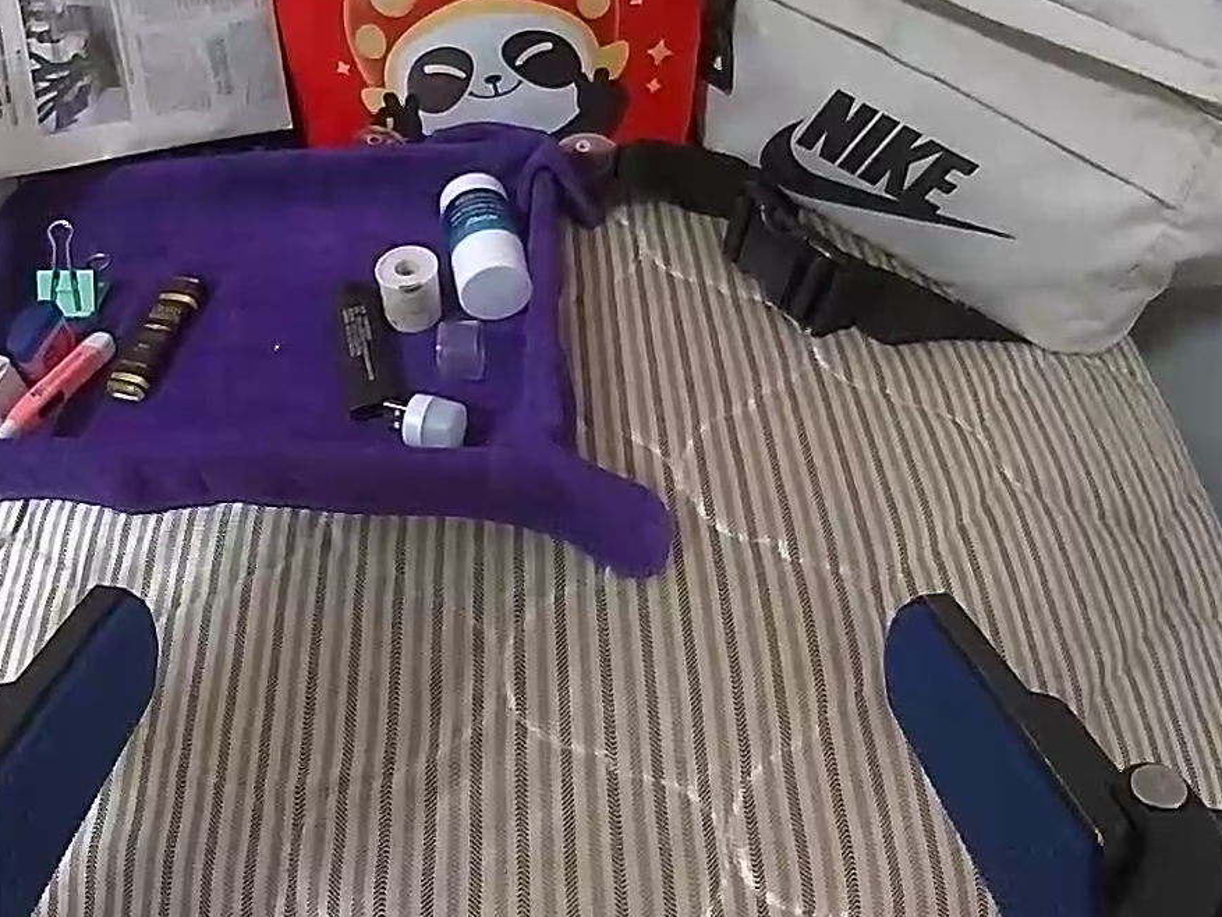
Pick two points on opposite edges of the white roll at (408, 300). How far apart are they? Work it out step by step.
Real size ≈ 4.1 cm
Edges: (405, 245), (411, 331)
Size in the image = √((411 − 405)² + (331 − 245)²) = 86 px
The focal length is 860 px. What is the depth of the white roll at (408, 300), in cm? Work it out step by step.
Depth = focal length × real size / size in the image = 860 × 4.1 / 86 = 41.0 cm
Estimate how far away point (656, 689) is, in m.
0.29
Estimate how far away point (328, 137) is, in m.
0.48
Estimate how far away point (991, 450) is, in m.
0.36
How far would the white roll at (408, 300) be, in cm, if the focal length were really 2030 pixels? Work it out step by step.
Depth = focal length × real size / size in the image = 2030 × 4.1 / 86 = 96.8 cm
